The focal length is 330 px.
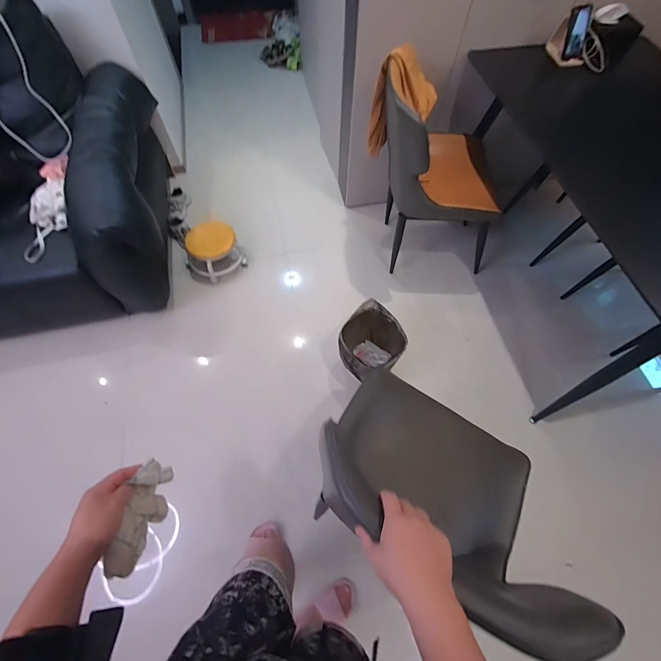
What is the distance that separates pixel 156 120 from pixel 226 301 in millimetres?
1003

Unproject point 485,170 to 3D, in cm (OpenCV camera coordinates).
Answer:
(73.2, -75.4, 158.2)

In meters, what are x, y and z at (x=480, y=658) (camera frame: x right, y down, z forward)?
(0.144, 0.314, 0.320)

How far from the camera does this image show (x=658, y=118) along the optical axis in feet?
5.042

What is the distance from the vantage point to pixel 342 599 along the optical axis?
1.110 metres

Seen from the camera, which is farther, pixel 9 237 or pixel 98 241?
pixel 9 237

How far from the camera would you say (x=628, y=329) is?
5.430 feet

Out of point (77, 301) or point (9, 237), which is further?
point (77, 301)

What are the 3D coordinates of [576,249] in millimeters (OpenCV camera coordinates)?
(1217, -401, 1655)

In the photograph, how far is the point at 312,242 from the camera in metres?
1.819

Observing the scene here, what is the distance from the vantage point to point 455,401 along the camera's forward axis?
1621mm

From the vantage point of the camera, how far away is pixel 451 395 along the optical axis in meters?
1.636

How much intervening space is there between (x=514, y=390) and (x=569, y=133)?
1.402 m

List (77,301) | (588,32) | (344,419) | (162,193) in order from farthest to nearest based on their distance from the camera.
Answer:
(162,193) → (77,301) → (588,32) → (344,419)

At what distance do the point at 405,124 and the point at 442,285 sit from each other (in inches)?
36.42

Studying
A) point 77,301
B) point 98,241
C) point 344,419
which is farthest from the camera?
point 77,301

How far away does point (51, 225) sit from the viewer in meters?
1.331

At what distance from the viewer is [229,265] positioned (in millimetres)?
1736

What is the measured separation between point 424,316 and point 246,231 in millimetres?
1056

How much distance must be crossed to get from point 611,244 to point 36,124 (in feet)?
8.990

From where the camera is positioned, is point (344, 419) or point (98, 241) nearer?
point (344, 419)

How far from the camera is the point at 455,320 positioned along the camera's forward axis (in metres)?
1.708

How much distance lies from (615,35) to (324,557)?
2309mm
